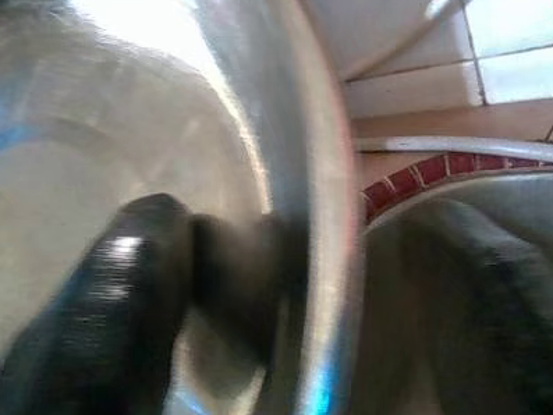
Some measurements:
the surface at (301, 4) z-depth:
3.2 inches
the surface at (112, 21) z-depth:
4.9 inches
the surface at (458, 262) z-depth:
3.1 inches
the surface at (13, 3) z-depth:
5.3 inches
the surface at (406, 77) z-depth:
17.3 inches
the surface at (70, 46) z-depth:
5.4 inches
